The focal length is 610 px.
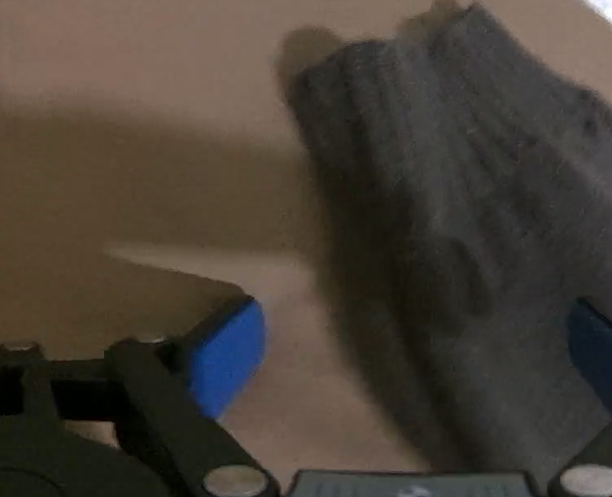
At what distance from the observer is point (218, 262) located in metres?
0.159

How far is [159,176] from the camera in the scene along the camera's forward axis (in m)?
0.161

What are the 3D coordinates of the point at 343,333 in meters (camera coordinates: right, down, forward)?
(0.010, 0.023, 0.164)

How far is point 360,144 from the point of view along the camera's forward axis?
17.8 cm

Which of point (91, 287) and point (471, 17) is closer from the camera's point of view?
point (91, 287)

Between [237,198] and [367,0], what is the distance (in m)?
0.096

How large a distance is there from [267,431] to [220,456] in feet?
0.247

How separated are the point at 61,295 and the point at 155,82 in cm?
6.6

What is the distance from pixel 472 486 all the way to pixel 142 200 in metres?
0.119

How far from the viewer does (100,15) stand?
0.168 metres

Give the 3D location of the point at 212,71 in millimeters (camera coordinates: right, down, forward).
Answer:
(-29, -52, 176)

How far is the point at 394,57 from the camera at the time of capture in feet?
0.618

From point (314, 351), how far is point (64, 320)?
0.213 ft

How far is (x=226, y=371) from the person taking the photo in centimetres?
12.1

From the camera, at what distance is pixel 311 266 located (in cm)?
16.8

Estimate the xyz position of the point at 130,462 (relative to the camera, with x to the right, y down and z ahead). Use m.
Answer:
(-0.023, 0.027, 0.071)

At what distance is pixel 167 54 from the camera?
17.2 cm

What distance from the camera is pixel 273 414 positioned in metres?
0.150

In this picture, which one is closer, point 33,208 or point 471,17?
point 33,208

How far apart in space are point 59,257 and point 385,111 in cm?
10.2
